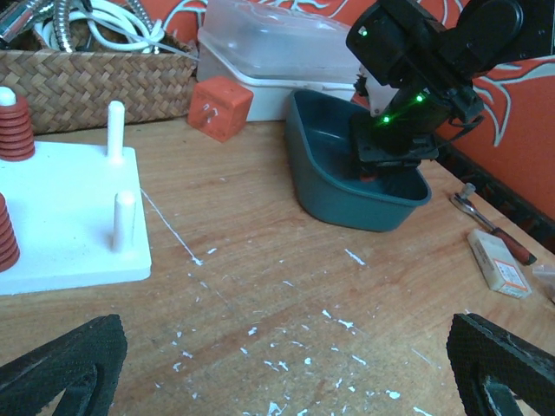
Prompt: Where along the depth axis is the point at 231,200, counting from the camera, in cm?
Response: That's 37.4 centimeters.

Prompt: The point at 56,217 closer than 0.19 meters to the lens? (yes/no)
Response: No

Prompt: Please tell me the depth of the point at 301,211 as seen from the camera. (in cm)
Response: Roughly 40.2 centimeters.

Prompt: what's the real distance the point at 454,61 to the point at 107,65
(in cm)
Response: approx 32.6 centimeters

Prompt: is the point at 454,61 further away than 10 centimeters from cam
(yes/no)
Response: Yes

